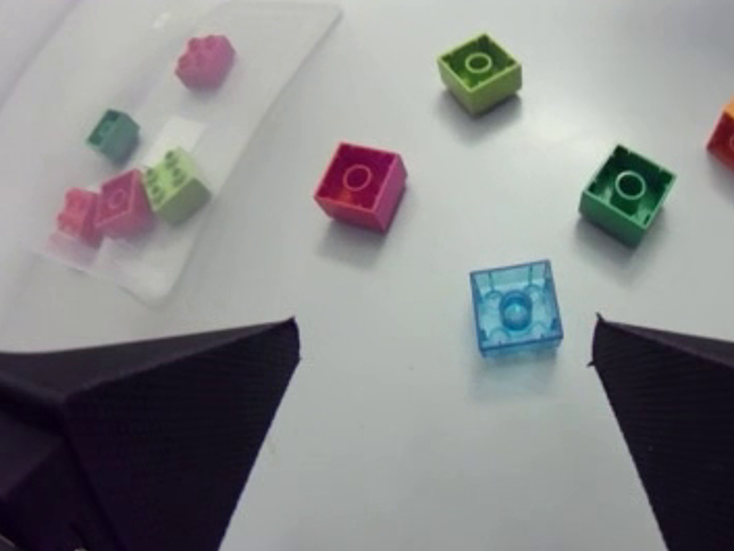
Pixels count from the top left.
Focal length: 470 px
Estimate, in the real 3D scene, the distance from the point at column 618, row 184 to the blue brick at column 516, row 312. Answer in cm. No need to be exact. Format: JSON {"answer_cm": 7}
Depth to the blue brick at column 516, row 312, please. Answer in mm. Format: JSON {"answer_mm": 173}
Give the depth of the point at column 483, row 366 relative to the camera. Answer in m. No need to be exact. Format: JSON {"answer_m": 0.19}
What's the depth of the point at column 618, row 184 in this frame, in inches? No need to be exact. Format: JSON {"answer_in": 7}
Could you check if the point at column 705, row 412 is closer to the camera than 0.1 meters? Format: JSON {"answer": true}
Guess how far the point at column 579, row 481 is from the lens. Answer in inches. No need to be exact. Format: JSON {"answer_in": 6}
